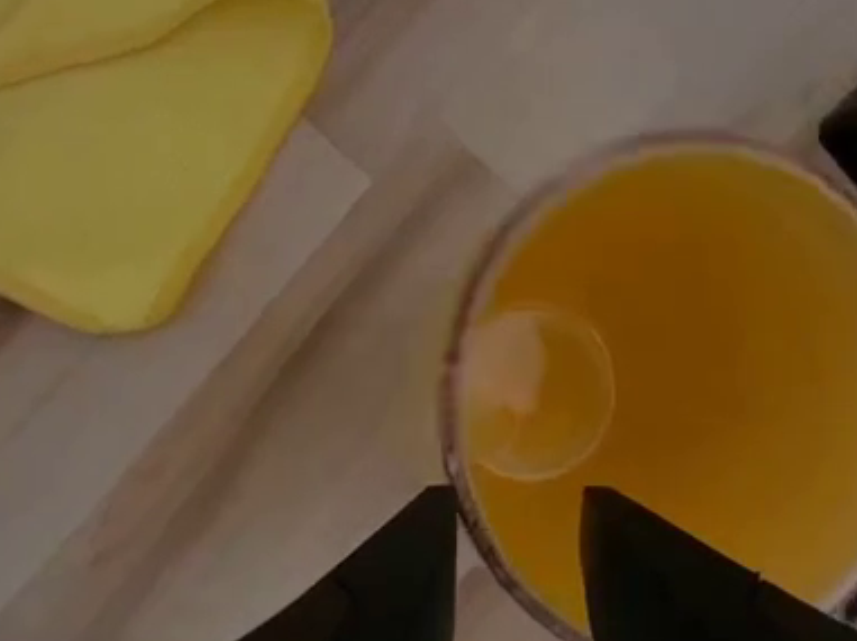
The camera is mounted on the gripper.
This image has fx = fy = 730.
The distance from the fingertips to the cloth at <32, 129> is 0.156 m.
The distance from the fingertips to the mug at <696, 387> is 0.065 m.
